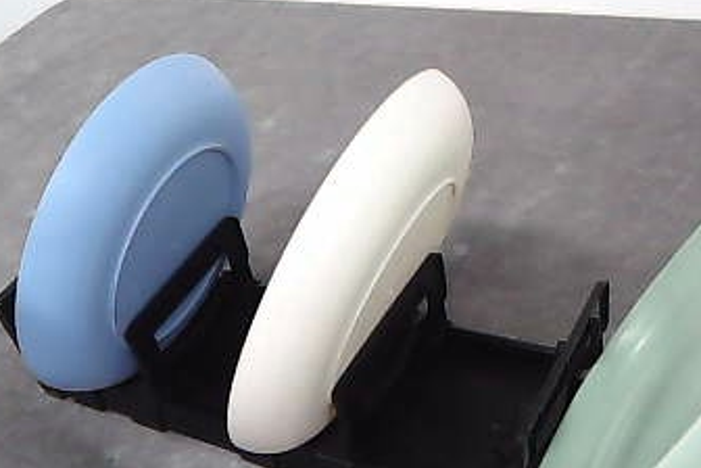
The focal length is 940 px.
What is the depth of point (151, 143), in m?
0.455
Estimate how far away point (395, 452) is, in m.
0.486
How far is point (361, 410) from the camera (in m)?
0.469
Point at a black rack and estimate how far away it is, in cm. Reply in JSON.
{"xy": [449, 410], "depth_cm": 49.8}
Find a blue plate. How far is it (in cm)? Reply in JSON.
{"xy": [153, 170], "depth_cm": 46.0}
